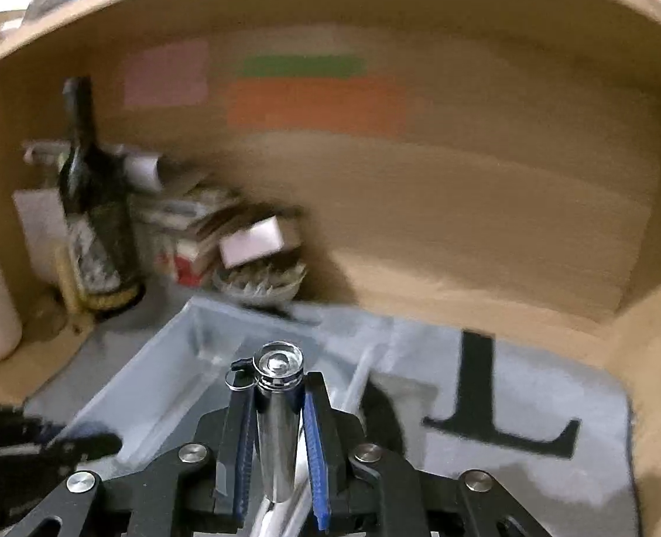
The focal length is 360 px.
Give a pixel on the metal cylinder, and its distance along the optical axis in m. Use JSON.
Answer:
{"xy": [278, 424], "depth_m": 0.109}

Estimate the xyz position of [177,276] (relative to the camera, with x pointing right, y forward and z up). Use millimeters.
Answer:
(-176, 392, -8)

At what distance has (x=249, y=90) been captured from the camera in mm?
382

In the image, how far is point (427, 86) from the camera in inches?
13.05

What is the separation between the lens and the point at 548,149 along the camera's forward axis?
0.319 m

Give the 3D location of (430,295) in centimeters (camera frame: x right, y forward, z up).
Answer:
(12.4, 43.6, -3.1)

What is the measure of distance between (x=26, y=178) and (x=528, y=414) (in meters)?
0.661

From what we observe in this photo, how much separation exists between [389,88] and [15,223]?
1.613 ft

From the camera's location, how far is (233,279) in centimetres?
39.7

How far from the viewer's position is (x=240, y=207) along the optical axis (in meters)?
0.440

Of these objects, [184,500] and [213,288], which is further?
[213,288]

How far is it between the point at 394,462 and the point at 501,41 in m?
0.377

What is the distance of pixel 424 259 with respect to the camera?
42.0 centimetres

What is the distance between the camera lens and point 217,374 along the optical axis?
320mm

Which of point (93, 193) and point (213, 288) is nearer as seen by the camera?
point (93, 193)

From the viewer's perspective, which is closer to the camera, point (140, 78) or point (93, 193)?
point (93, 193)

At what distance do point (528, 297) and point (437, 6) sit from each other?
13.10 inches

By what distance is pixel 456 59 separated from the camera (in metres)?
0.308
